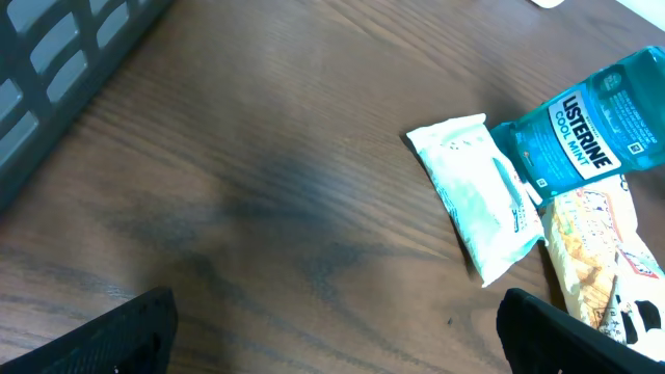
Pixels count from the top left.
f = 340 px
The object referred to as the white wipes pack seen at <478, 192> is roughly 11.6 centimetres long.
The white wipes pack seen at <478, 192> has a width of 5.7 centimetres.
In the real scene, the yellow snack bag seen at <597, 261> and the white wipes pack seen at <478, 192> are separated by 12.3 centimetres, point to point.
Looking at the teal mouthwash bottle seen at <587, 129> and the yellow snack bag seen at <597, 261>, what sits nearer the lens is the teal mouthwash bottle.
